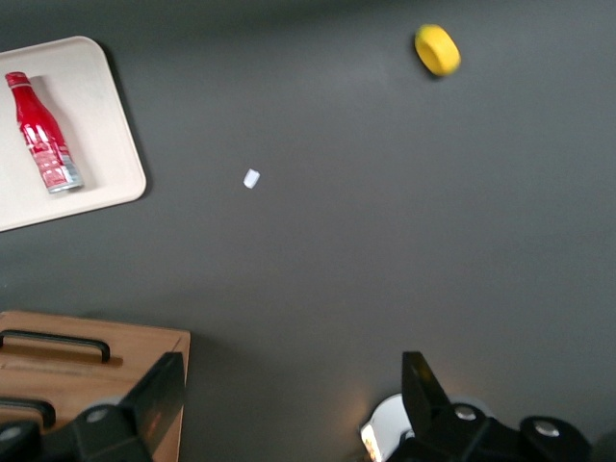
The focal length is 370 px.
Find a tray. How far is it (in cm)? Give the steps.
Pixel: (101, 135)
Endpoints: (35, 45), (75, 214)
Size in the image = √((75 − 35)² + (214 − 45)²) = 174 px
Actual size ≈ 27.7 cm
Depth = focal length × actual size / size in the image = 370 × 27.7 / 174 = 58.9 cm
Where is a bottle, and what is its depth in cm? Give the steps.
Pixel: (43, 133)
Endpoints: (16, 72), (65, 190)
Size in the image = √((65 − 16)² + (190 − 72)²) = 128 px
Actual size ≈ 19.5 cm
Depth = focal length × actual size / size in the image = 370 × 19.5 / 128 = 56.4 cm
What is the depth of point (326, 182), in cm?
67.5
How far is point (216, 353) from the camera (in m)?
0.73
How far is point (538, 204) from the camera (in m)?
0.72
